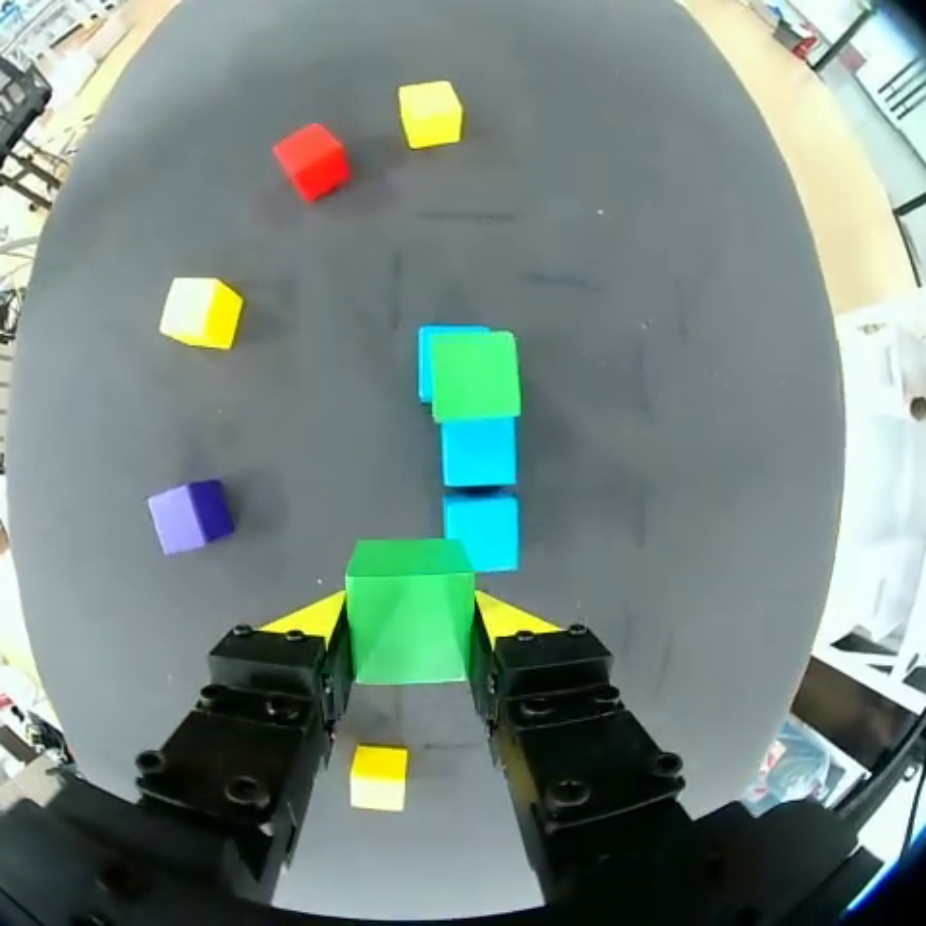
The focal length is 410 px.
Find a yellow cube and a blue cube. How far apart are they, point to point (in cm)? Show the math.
Yellow cube: at (433, 114), depth ≈ 16.9 cm
Blue cube: at (483, 521), depth ≈ 16.4 cm
Gap in the image plane ≈ 21.5 cm
Depth gap = 16.9 - 16.4 = 0.5 cm
Distance = √(gap in the image plane² + depth gap²) = √(21.5² + 0.5²) = 21.5 cm
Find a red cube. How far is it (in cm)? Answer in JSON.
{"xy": [311, 155], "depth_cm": 16.8}
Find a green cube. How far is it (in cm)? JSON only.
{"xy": [406, 587], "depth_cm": 8.6}
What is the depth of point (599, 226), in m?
0.191
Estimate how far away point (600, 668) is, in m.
0.064
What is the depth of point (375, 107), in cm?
19.4
